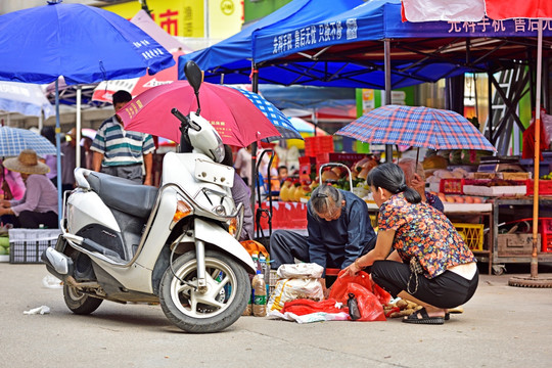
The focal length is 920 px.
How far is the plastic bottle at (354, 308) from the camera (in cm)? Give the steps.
Endpoints: (349, 293), (356, 320)
Real size ≈ 22.2 cm
Size in the image = sqrt((356 - 349)^2 + (320 - 293)^2) = 28 px
Distance = focal length * real size / size in the image = 920 * 22.2 / 28 = 729.4 cm
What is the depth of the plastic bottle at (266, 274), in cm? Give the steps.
Endpoints: (260, 253), (268, 297)
Real size ≈ 37.6 cm
Size in the image = sqrt((268 - 260)^2 + (297 - 253)^2) = 45 px
Distance = focal length * real size / size in the image = 920 * 37.6 / 45 = 768.7 cm
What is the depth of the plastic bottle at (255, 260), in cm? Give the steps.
Endpoints: (253, 252), (260, 272)
Real size ≈ 16.9 cm
Size in the image = sqrt((260 - 253)^2 + (272 - 252)^2) = 21 px
Distance = focal length * real size / size in the image = 920 * 16.9 / 21 = 740.4 cm
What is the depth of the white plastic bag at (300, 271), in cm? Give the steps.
Endpoints: (276, 270), (324, 270)
Real size ≈ 38.6 cm
Size in the image = 324 - 276 = 48 px
Distance = focal length * real size / size in the image = 920 * 38.6 / 48 = 739.8 cm
